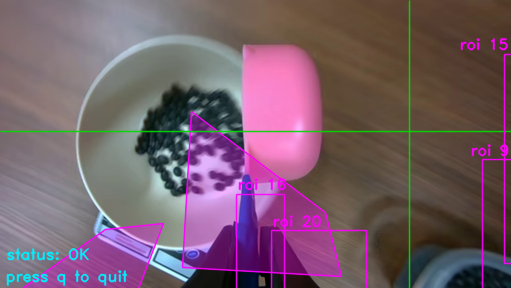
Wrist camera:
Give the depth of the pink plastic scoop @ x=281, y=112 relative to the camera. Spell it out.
one hundred nine millimetres
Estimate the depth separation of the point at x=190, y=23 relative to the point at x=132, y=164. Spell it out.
forty-five millimetres
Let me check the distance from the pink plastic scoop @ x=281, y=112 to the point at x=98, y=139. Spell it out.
one hundred eighty-nine millimetres
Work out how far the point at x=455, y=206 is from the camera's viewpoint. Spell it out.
two hundred ninety-two millimetres
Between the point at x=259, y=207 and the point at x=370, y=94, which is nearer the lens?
the point at x=259, y=207
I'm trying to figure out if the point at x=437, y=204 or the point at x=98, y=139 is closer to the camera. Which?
the point at x=98, y=139
